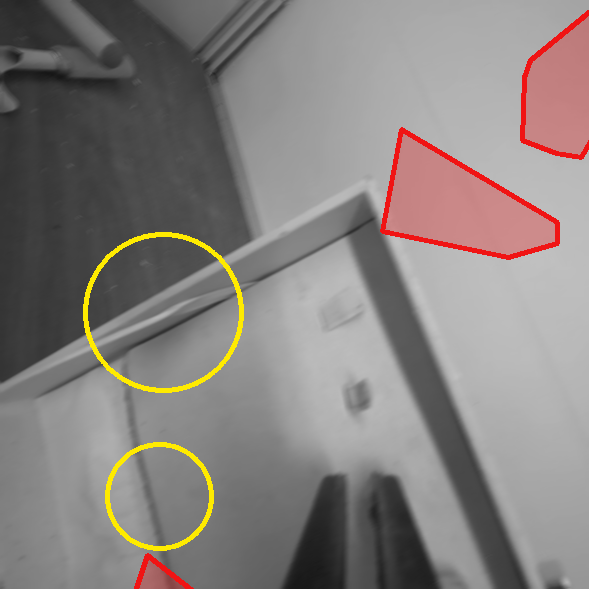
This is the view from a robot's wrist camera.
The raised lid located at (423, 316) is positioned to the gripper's right.
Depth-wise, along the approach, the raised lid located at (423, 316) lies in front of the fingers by 1.7 cm.
